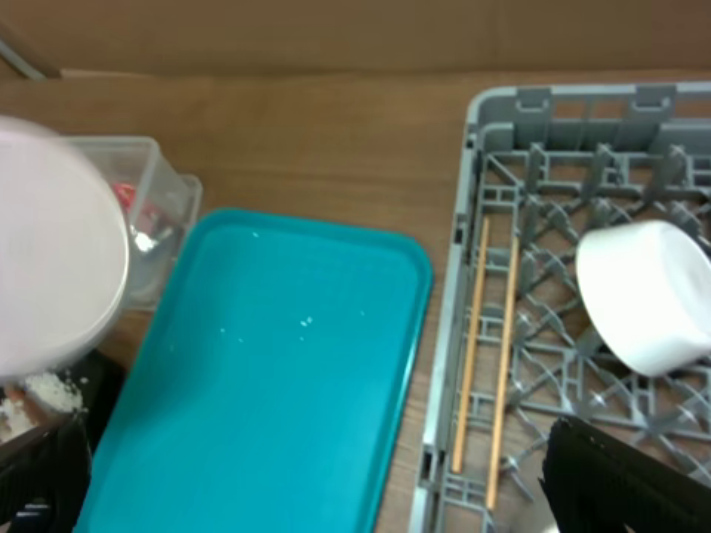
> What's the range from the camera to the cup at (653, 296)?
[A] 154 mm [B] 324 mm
[B]
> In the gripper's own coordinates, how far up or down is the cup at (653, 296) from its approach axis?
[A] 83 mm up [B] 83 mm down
[B]
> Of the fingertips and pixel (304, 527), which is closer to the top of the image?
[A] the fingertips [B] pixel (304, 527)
[A]
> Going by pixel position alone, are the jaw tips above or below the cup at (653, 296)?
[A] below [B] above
[A]
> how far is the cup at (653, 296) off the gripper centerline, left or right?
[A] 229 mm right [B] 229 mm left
[A]
